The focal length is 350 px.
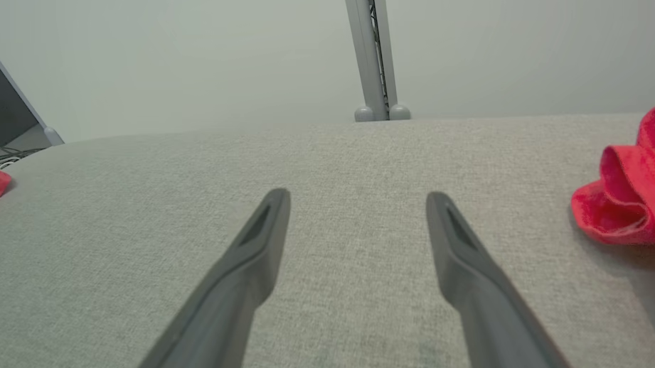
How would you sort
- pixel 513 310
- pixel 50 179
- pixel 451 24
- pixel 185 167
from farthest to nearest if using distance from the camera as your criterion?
pixel 451 24 → pixel 50 179 → pixel 185 167 → pixel 513 310

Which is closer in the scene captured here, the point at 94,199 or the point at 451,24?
the point at 94,199

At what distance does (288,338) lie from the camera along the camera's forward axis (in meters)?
0.168

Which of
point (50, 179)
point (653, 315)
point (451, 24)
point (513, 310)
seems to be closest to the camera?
point (513, 310)

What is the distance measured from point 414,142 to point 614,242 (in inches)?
6.87

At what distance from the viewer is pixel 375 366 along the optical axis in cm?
14.6

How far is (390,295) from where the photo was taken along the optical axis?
6.76 inches

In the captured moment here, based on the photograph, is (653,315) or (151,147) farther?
(151,147)

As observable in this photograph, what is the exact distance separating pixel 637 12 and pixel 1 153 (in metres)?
2.321

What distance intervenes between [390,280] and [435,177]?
0.095 meters

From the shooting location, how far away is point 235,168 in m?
0.329

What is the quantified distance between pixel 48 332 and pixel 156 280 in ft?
0.213

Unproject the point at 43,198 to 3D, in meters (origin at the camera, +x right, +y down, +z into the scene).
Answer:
(-0.288, 0.015, 0.376)

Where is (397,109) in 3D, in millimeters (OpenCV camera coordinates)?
(134, -143, 654)

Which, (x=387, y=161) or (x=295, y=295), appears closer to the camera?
(x=295, y=295)

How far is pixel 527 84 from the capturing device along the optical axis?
0.544 m

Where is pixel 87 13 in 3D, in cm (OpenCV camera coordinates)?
(-51.4, -36.7, 78.3)

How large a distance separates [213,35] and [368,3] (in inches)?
12.51

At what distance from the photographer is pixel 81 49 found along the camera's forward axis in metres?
0.857

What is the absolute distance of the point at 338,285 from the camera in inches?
7.29

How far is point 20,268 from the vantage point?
0.277 metres

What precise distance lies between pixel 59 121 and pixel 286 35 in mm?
829

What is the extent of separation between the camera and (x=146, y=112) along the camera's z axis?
2.989ft
